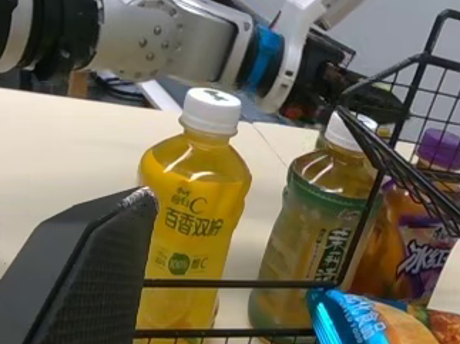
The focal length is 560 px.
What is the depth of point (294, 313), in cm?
35.5
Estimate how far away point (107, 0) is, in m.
0.312
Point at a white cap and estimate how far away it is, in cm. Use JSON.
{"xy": [211, 111], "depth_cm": 28.8}
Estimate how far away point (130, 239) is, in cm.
8.6
